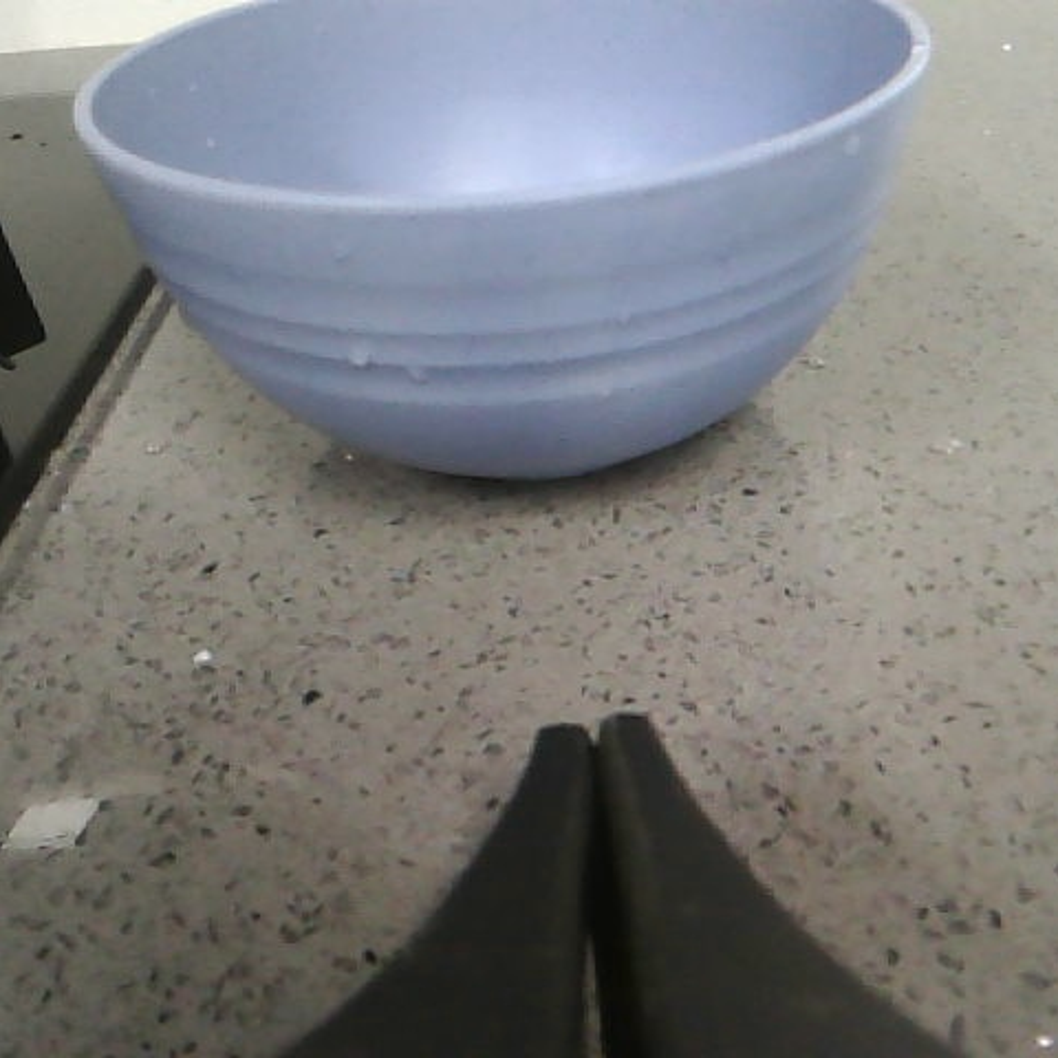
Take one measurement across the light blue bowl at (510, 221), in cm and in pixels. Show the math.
Actual span ≈ 11.9 cm
Edges: (137, 240), (867, 240)
Span in the image = 867 − 137 = 730 px
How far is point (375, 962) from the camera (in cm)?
13.8
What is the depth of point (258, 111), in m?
0.246
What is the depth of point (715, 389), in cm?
18.6
